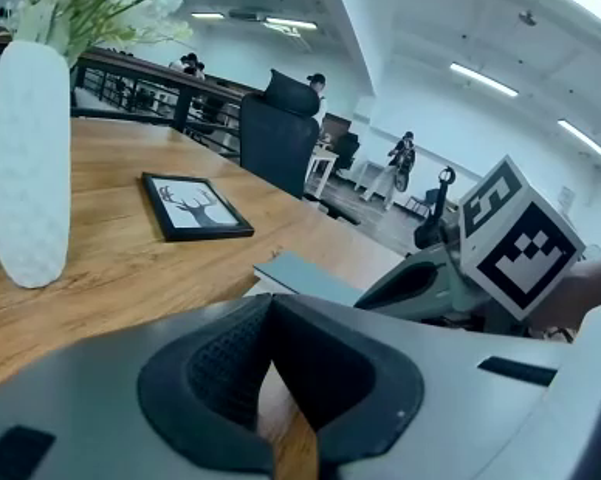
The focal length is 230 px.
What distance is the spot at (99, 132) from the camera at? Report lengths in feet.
1.5

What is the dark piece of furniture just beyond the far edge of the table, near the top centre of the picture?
It is a black office chair with a headrest.

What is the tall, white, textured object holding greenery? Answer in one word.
Vase

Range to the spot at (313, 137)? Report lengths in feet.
3.8

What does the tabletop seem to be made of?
The tabletop seems to be made of wood.

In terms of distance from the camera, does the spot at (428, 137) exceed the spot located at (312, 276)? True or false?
true

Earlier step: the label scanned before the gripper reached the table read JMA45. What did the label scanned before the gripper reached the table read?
It read JMA45.

